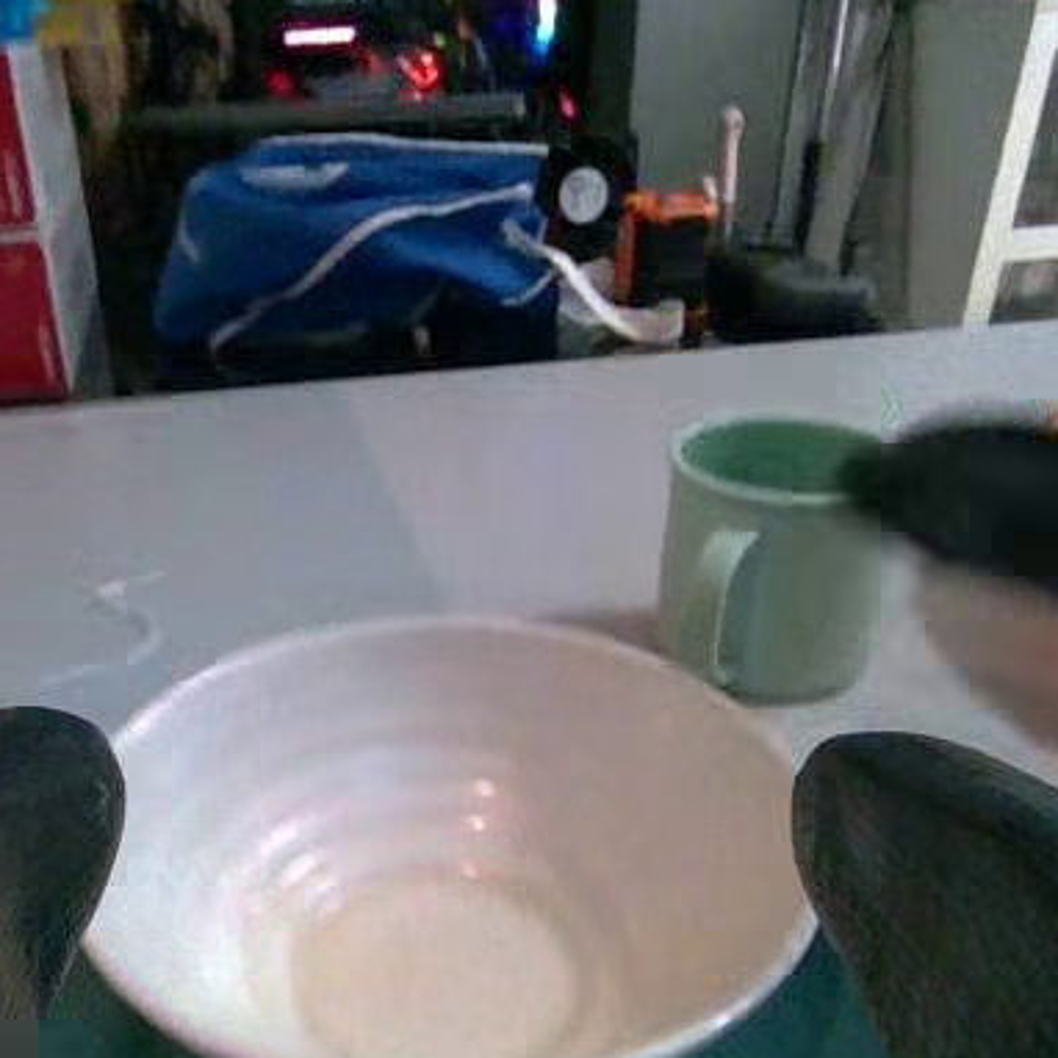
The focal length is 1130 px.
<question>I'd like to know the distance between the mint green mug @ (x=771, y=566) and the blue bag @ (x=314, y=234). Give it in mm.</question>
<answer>approx. 522 mm</answer>
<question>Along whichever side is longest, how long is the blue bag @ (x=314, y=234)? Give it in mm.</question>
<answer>approx. 270 mm</answer>
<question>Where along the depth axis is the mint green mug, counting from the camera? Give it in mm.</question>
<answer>approx. 357 mm</answer>
